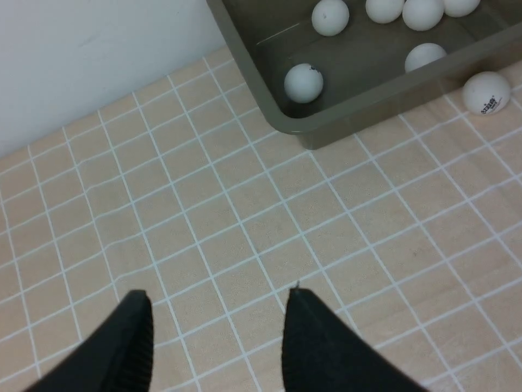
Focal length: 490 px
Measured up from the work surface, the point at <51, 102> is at 35 mm.
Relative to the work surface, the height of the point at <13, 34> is 135 mm.
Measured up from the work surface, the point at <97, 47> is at 74 mm.
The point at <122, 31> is 79 mm above the work surface.
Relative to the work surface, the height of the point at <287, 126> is 90 mm.
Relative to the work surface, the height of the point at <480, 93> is 34 mm.
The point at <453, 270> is 0 mm above the work surface.
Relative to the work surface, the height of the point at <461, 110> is 0 mm.
